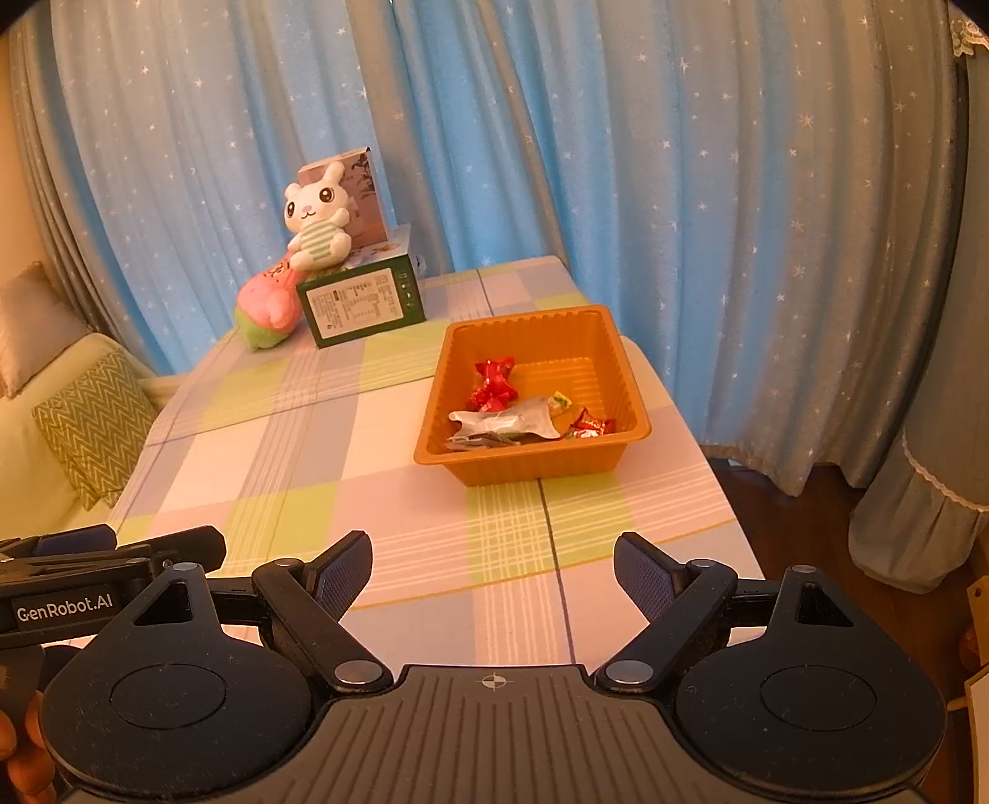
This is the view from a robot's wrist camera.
An instruction says 'move ___ from the white plush rabbit to reach the silver snack packet at (x=504, y=424)' in the camera's view. Which word would make it wrong, right or left?
A) right B) left
B)
When the white plush rabbit is dragged toward the photo's centre, which side of it trails, right or left?
A) left B) right
A)
